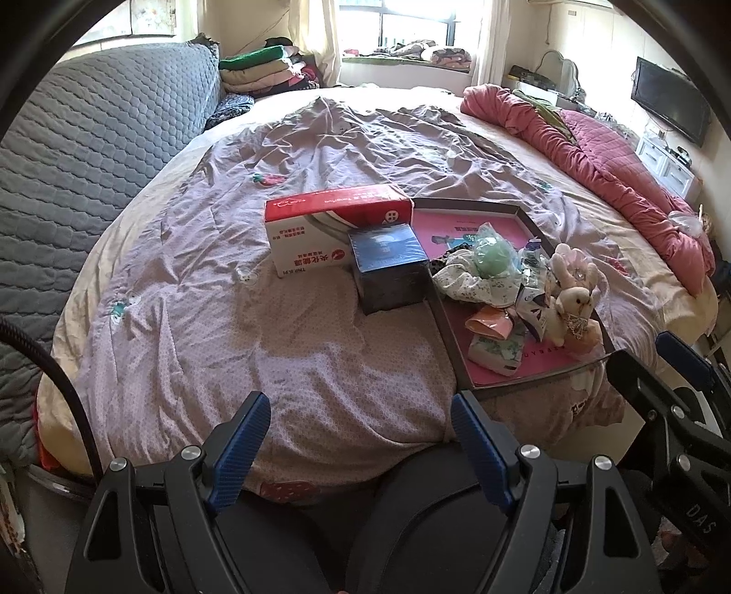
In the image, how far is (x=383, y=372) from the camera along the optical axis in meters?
0.264

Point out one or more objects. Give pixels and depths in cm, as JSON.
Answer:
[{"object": "ball", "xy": [491, 254], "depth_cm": 25.6}, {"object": "dark blue box", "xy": [391, 269], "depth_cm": 27.8}, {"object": "rabbit", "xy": [570, 304], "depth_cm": 23.9}, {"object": "purple sheet", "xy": [228, 337], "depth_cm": 27.9}, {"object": "red-and-white box", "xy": [338, 228], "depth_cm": 31.3}]

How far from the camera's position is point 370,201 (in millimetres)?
310

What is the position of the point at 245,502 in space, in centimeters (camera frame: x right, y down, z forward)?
(-11.6, 18.1, 21.7)

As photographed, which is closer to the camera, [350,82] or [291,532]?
[291,532]

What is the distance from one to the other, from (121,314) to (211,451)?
37.1 cm

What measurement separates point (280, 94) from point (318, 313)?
1721 mm

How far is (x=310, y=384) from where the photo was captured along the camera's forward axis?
25.2 cm

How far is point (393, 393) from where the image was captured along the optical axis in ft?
0.822

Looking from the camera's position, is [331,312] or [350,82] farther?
[350,82]

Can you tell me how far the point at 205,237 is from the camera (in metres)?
0.392

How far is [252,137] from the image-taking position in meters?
0.598

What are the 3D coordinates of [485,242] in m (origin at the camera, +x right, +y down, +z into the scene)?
(0.127, -0.080, 0.262)

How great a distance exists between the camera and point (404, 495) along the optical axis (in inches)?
7.80

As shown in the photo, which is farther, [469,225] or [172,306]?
[469,225]

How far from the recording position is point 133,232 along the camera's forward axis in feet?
1.327

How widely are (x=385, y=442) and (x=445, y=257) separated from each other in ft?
0.740

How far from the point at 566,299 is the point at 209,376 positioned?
1.249 ft
